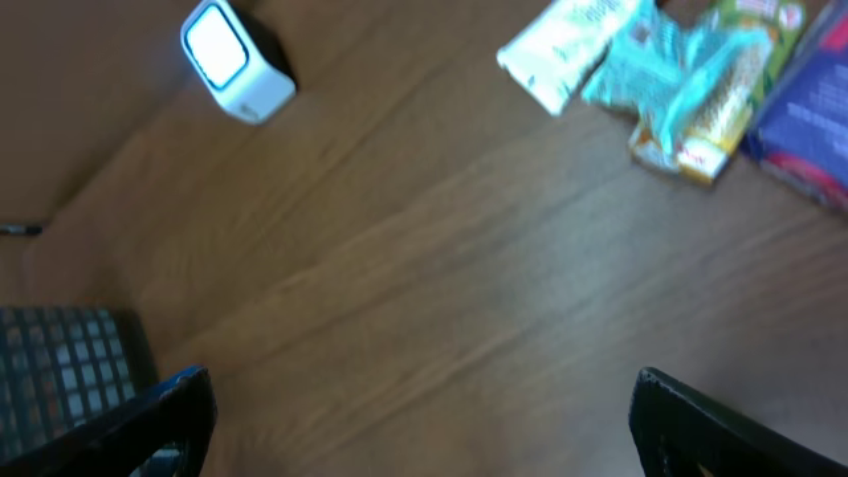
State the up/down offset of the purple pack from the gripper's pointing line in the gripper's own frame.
Should be 0.015m up.
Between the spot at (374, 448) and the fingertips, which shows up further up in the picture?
The fingertips are further up in the picture.
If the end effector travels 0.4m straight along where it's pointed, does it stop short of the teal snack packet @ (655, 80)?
No
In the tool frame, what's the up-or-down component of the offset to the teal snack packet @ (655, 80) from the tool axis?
Jog 0.046m up.
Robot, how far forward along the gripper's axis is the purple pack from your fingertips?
Roughly 0.204m.
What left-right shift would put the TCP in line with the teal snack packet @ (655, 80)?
About 0.171m to the right, I think.
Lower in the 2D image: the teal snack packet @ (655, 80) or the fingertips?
In the 2D image, the fingertips appear lower than the teal snack packet @ (655, 80).
